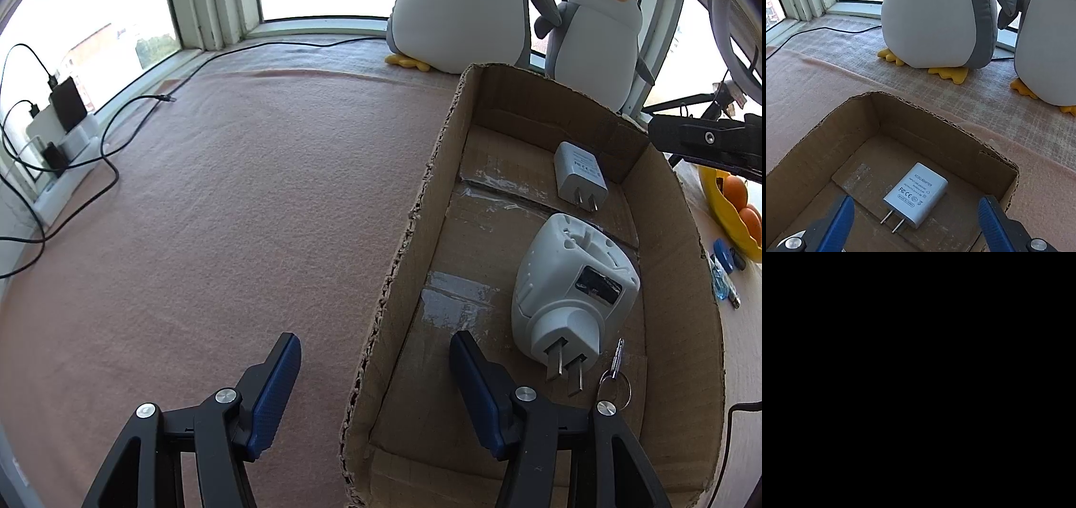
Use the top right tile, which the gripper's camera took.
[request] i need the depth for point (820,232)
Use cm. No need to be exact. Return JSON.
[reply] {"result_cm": 8}
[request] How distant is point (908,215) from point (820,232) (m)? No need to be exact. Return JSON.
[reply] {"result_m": 0.10}
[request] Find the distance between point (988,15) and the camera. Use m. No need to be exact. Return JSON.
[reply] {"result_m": 0.26}
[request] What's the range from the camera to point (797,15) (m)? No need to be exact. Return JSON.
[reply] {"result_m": 0.52}
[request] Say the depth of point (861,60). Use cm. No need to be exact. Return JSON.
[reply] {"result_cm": 37}
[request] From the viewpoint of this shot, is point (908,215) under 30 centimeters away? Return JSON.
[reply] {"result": true}
